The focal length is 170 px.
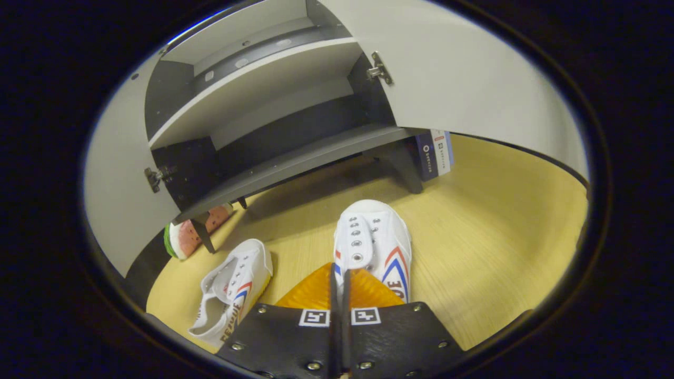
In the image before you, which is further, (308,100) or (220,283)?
(308,100)

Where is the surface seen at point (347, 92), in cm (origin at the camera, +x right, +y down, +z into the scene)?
(2.8, -33.0, 41.0)

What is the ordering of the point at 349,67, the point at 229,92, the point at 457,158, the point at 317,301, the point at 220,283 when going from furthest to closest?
the point at 457,158 > the point at 349,67 > the point at 229,92 > the point at 220,283 > the point at 317,301

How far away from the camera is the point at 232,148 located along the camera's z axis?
0.45m

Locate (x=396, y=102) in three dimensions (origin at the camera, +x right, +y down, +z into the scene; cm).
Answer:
(8.0, -13.9, 18.7)

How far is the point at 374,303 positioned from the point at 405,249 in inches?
3.10

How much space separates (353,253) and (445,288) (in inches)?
4.27

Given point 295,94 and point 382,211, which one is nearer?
point 382,211

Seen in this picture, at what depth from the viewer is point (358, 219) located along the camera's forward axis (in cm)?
17.4

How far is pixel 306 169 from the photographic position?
222mm

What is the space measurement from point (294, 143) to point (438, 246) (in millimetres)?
458

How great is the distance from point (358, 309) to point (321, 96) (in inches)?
20.29

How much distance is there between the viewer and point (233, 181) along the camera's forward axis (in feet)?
1.06

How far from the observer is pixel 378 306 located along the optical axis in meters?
0.08

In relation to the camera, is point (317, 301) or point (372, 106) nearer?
point (317, 301)

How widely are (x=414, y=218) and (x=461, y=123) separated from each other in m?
0.17

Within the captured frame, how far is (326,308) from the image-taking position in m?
0.08

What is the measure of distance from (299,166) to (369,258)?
6.19 inches

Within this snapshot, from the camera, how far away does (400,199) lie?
0.957ft

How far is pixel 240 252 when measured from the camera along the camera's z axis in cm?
19.9

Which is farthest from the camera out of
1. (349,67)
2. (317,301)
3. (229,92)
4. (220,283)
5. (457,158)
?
(457,158)

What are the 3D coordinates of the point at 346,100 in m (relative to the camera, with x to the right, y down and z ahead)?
(0.025, -0.303, 0.421)

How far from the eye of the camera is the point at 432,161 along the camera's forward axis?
1.003ft
